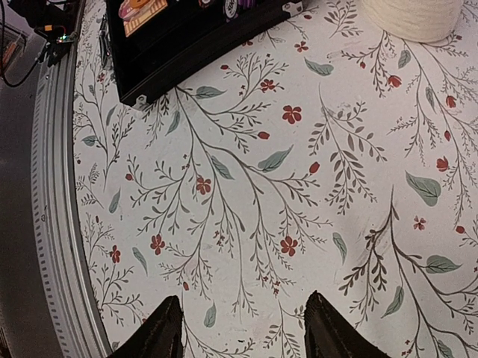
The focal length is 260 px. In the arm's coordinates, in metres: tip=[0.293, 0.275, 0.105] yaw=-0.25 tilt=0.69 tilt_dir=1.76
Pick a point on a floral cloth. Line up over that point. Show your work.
Floral cloth: pixel (308, 165)
Going straight down, the gripper lands at: (285, 265)
Offset right in the picture ≈ 0.021 m
Offset up in the picture ≈ 0.076 m
Picture right, in the arm's axes = (cos(yaw), sin(yaw)) = (cos(-0.25), sin(-0.25)) = (0.969, -0.247)
Picture up, in the arm's axes = (-sin(yaw), cos(yaw)) = (0.247, 0.969)
Move = offset right × picture right + offset up × picture up = 0.021 × (0.969, -0.247) + 0.076 × (0.247, 0.969) = (0.039, 0.068) m
Target = tip + move = (0.293, 0.275) + (0.039, 0.068) = (0.332, 0.343) m
Distance to move = √(0.039² + 0.068²) = 0.078 m
Lined up to begin with (within 0.02 m)? 0.078 ≥ 0.02, so no
